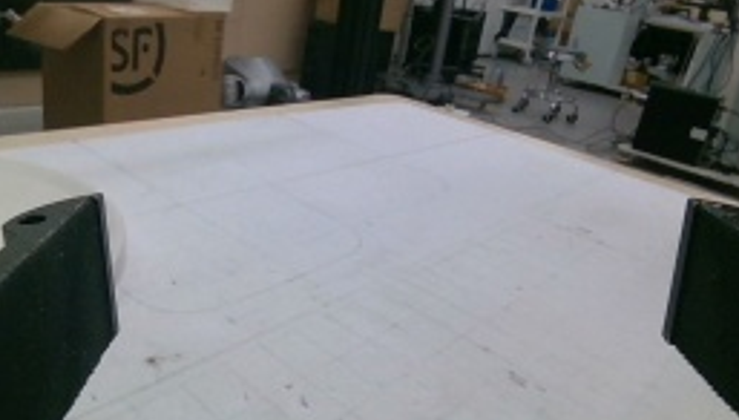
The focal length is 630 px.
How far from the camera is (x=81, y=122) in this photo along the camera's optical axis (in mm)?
1799

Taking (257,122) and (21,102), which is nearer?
(257,122)

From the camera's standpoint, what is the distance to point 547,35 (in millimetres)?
5258

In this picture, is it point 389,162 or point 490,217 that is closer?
point 490,217

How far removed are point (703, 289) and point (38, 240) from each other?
0.294 ft

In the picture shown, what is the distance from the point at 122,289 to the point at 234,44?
3065 millimetres

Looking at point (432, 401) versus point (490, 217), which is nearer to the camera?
point (432, 401)

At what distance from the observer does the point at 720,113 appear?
10.279 ft

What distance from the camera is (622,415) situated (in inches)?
10.10

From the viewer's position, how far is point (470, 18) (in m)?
4.206

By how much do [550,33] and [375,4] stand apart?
4180mm

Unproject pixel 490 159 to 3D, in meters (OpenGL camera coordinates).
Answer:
(0.107, 0.046, -0.570)

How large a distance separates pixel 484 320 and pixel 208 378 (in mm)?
137

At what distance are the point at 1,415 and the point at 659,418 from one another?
0.846ft

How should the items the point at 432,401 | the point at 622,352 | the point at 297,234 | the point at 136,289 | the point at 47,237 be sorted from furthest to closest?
the point at 297,234 → the point at 622,352 → the point at 136,289 → the point at 432,401 → the point at 47,237

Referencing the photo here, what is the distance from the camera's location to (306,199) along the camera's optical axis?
404 millimetres

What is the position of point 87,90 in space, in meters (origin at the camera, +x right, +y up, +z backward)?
(-0.818, 0.346, -1.746)

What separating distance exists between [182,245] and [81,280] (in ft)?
0.801

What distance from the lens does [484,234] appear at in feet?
1.321

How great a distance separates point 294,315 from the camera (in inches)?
11.02

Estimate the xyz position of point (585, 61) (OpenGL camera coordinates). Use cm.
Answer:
(172.4, 119.5, -510.8)

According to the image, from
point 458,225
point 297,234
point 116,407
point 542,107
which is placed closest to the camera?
point 116,407

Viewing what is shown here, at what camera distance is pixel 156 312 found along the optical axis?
0.858 ft
